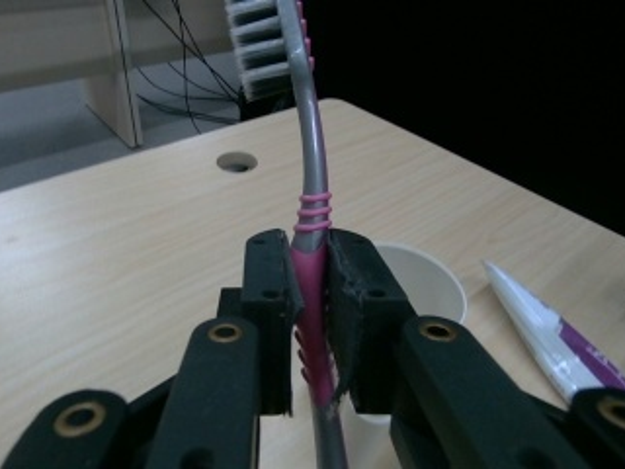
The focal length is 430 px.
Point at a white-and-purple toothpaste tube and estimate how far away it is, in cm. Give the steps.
Pixel: (577, 368)
Edges: (532, 352), (564, 320)
Size in pixels = sqrt((564 - 532)^2 + (352 - 320)^2) = 45 px
Physical size ≈ 3.2 cm
Distance from the camera = focal length * physical size / size in pixels = 430 * 3.2 / 45 = 30.6 cm
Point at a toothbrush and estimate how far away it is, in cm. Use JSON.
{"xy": [272, 55], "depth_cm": 10.4}
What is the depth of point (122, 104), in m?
1.782
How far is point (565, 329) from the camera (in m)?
0.303
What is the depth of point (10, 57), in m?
1.402
